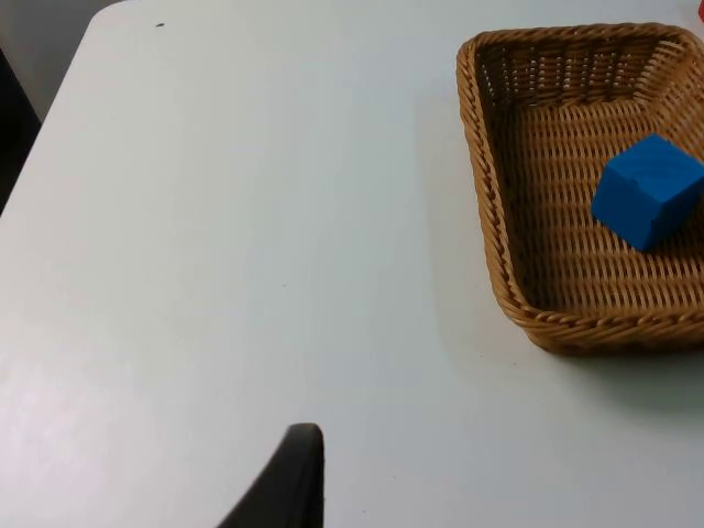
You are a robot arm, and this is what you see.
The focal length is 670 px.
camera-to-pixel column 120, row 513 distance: 407 millimetres
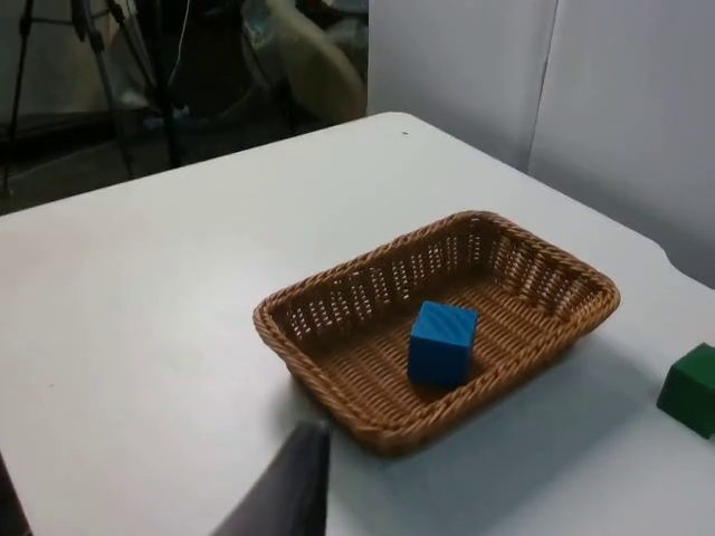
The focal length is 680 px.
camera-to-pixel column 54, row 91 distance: 2329 millimetres
